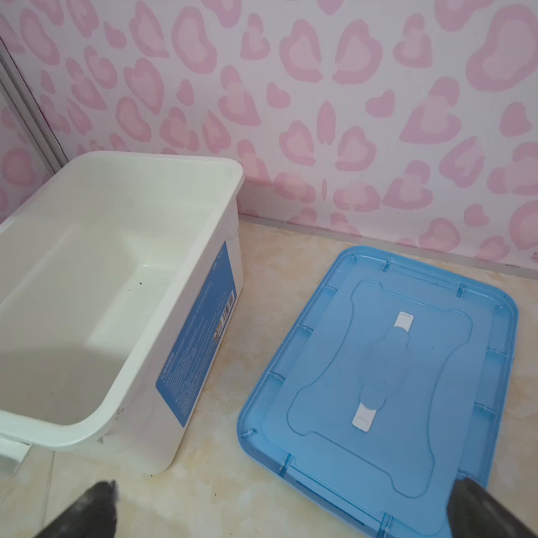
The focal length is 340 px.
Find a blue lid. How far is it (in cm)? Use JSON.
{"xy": [322, 378], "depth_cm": 40.7}
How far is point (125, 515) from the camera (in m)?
0.343
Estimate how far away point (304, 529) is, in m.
0.323
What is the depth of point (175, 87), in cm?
53.2
